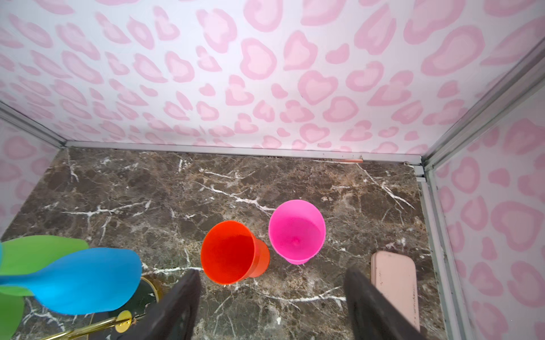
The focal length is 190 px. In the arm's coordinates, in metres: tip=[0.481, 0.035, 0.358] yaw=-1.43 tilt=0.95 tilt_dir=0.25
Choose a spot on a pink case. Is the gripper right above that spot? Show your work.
Pink case: at (394, 282)
Spot straight below the gripper: (293, 277)
Error right in the picture ≈ 0.184 m
Error up in the picture ≈ -0.009 m
Picture right, in the arm's axes = (cos(yaw), sin(yaw)) = (cos(-1.43), sin(-1.43)) = (0.140, -0.990)
Picture up, in the arm's axes = (-sin(yaw), cos(yaw)) = (0.990, 0.140)
Move = error right × picture right + error up × picture up = 0.184 × (0.140, -0.990) + (-0.009) × (0.990, 0.140) = (0.017, -0.183) m
Goal = tip + move = (0.481, 0.035) + (0.017, -0.183) = (0.498, -0.148) m
Length of the move = √(0.017² + (-0.183)²) = 0.184 m
Lined up (within 0.02 m)? 0.184 ≥ 0.02, so no
